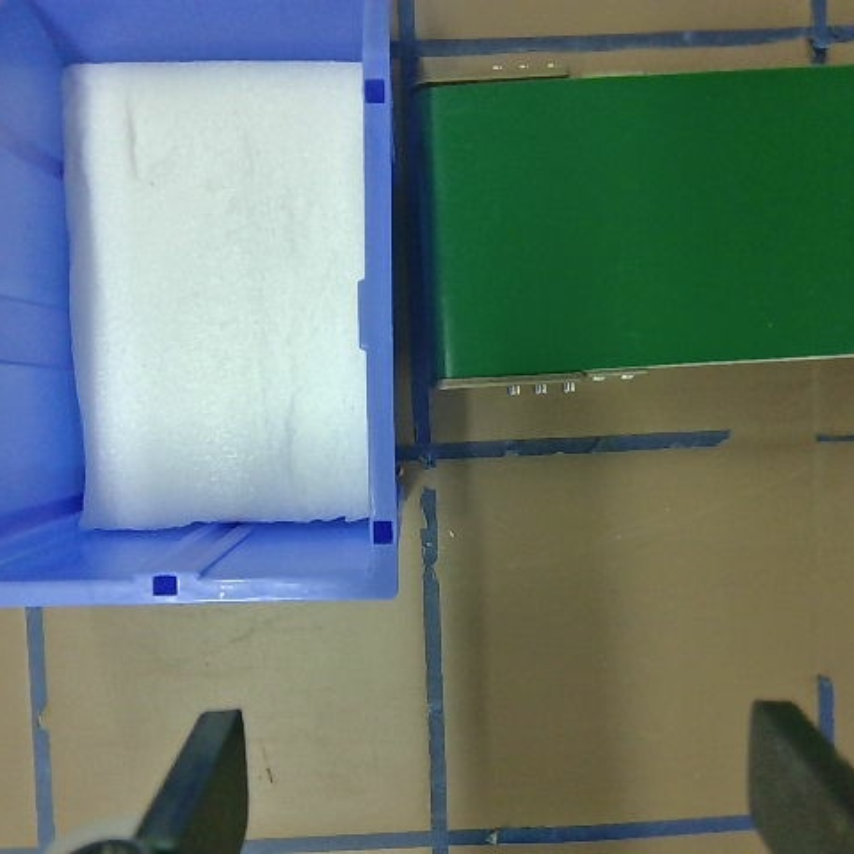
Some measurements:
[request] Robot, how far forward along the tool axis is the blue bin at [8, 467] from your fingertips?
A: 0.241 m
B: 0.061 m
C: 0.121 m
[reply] A
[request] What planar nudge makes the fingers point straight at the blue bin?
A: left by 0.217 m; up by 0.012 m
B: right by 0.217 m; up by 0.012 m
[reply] A
